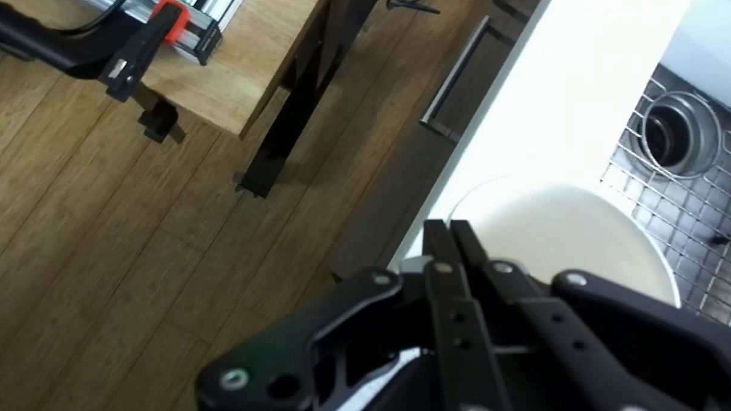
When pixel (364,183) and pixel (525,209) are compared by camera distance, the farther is pixel (364,183).
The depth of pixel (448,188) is 31cm.
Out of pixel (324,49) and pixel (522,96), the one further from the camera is pixel (324,49).
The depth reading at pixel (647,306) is 11cm.
